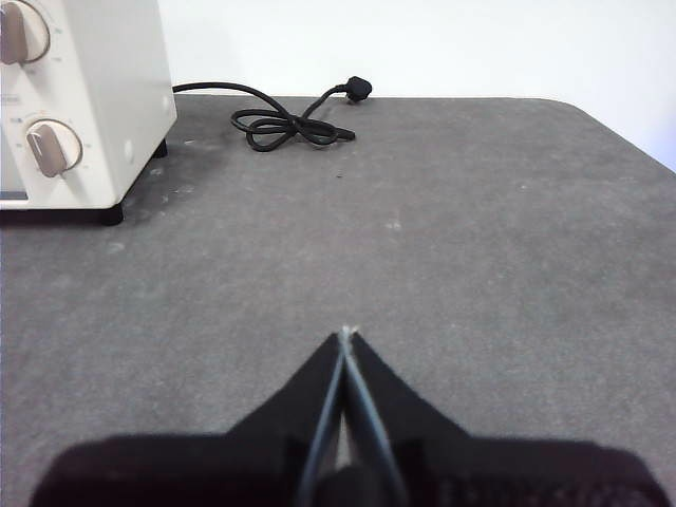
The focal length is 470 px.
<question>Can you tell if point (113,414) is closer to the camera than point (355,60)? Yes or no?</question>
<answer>Yes</answer>
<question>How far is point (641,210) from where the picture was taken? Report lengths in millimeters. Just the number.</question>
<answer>455</answer>
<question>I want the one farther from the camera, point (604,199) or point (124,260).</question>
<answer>point (604,199)</answer>
